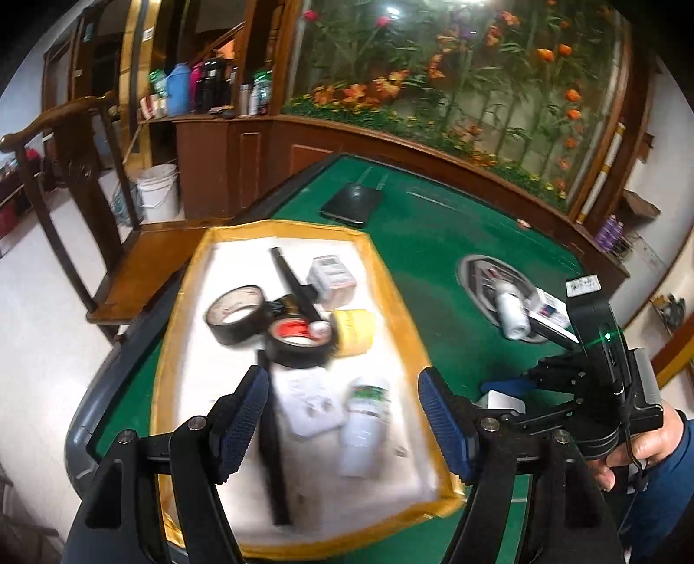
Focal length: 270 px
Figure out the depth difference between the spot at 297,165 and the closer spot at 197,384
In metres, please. 1.163 m
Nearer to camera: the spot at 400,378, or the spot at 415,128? the spot at 400,378
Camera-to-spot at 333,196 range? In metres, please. 0.451 m
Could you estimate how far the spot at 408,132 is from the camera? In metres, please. 1.153 m
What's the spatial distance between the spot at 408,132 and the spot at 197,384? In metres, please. 1.419 m
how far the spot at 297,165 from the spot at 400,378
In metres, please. 1.421 m
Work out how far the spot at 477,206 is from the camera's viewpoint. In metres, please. 0.626 m
